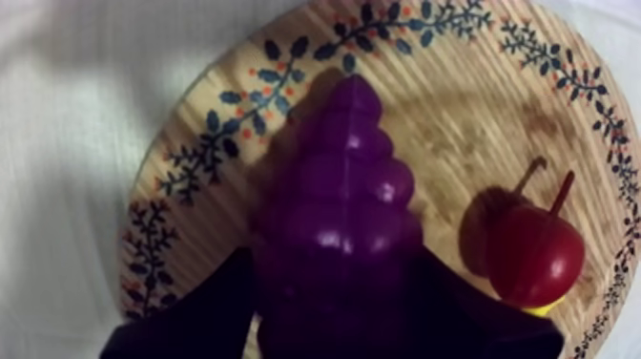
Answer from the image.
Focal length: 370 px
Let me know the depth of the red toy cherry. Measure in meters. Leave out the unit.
0.135
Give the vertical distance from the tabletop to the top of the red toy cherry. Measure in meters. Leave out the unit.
0.047
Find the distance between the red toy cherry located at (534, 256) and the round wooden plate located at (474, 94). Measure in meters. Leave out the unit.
0.076
